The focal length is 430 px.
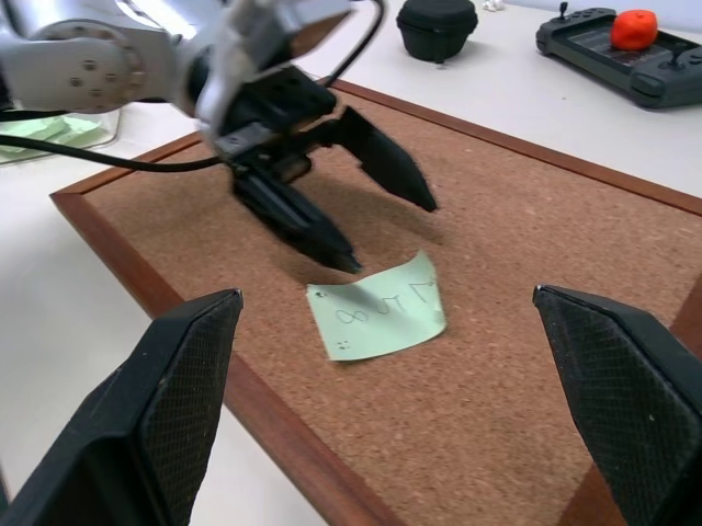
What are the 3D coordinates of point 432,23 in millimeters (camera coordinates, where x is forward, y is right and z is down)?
(480, 98, -268)

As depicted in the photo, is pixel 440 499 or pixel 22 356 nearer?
pixel 440 499

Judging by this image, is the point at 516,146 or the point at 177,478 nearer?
the point at 177,478

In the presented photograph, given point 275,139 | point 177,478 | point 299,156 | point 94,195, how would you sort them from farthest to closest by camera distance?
1. point 94,195
2. point 299,156
3. point 275,139
4. point 177,478

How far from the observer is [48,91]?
221 millimetres

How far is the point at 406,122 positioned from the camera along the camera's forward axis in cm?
38.2

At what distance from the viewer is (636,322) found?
0.073m

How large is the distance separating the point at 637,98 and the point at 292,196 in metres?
0.371

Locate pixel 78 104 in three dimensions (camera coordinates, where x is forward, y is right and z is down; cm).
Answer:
(23.3, -14.5, -8.6)

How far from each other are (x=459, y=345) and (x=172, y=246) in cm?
18.6

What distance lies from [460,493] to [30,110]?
28.2cm

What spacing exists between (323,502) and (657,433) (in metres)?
0.129

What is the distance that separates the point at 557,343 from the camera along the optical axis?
0.095 m

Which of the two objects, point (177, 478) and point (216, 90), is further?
point (216, 90)

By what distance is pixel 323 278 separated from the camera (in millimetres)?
246

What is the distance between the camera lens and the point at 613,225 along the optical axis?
0.265 meters

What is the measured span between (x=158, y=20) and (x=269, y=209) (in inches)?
4.69

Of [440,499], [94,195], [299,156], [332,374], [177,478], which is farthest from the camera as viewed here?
[94,195]

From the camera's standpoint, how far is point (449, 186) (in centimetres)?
30.5

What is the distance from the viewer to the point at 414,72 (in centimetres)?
49.8

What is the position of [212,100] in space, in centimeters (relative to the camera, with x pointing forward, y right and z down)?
(21.6, -6.6, -8.1)

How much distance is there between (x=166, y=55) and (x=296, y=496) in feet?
0.741

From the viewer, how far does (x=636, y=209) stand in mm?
275
